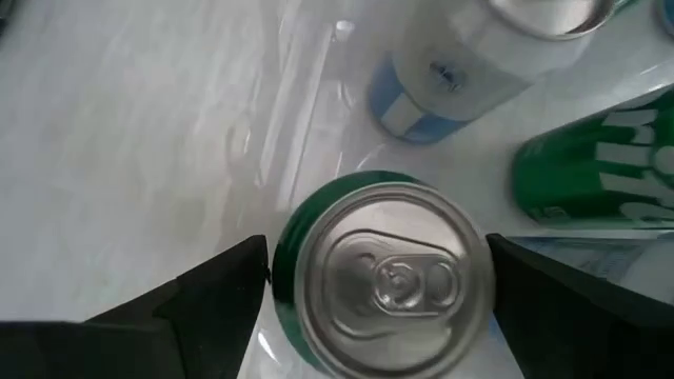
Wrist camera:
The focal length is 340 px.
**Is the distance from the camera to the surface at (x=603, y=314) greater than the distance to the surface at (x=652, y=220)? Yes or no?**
No

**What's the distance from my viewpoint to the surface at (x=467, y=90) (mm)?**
131 mm

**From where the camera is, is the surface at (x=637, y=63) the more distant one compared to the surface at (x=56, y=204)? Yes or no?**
Yes

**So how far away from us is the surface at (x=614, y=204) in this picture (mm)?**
159 mm

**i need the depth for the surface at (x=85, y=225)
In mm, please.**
189 mm

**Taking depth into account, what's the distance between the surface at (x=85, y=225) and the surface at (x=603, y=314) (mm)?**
230 mm

